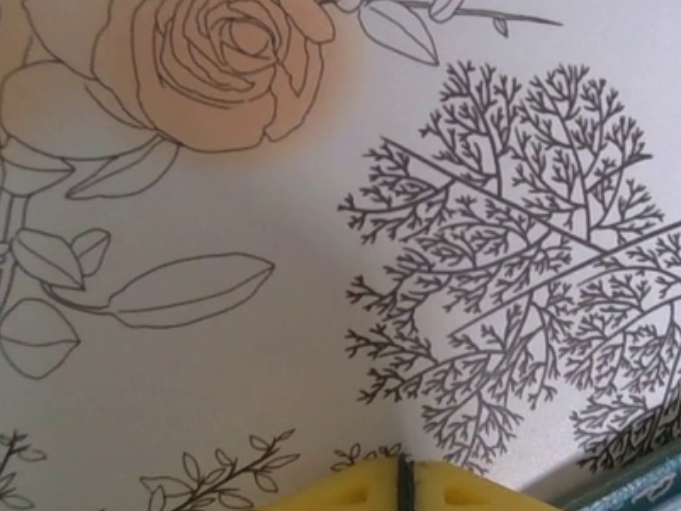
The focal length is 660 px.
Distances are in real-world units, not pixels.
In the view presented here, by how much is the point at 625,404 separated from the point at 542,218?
3.3 centimetres

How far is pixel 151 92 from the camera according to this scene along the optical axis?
81mm

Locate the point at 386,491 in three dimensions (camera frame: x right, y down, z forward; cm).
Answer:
(0.6, 2.8, 8.0)

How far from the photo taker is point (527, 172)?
91mm

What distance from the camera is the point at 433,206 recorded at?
0.293 ft

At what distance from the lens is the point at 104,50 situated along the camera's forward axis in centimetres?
8.0

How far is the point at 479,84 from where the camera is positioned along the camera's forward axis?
88 millimetres

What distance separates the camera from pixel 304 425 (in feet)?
0.297

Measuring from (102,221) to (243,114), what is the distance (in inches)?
0.84

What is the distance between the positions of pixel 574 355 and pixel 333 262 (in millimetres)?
39

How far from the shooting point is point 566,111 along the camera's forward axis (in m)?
0.091

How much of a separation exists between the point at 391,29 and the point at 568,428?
0.208ft

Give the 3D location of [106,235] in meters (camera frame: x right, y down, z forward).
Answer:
(-0.028, -0.002, 0.083)

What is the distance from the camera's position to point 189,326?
0.282 ft

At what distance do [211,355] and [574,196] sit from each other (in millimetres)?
55

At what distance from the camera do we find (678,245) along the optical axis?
0.097 meters

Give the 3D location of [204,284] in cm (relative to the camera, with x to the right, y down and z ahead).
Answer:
(-1.7, 0.4, 8.6)

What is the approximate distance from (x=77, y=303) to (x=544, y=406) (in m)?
0.066

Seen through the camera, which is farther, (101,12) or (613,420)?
(613,420)
